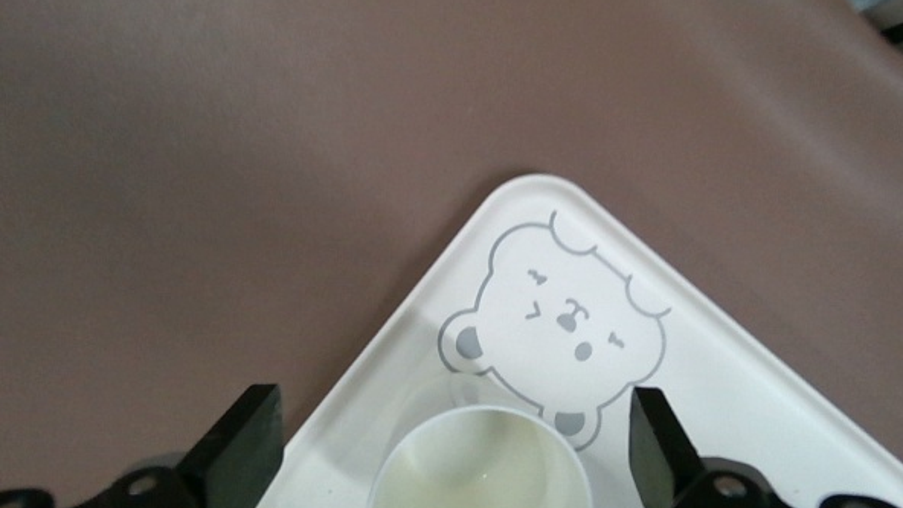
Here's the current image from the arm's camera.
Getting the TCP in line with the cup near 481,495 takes 0 centimetres to the right and 8 centimetres down.
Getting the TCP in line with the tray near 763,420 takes 15 centimetres to the right and 6 centimetres down.
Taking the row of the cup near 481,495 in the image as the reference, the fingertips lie above it.
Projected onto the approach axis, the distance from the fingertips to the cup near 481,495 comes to 10 centimetres.
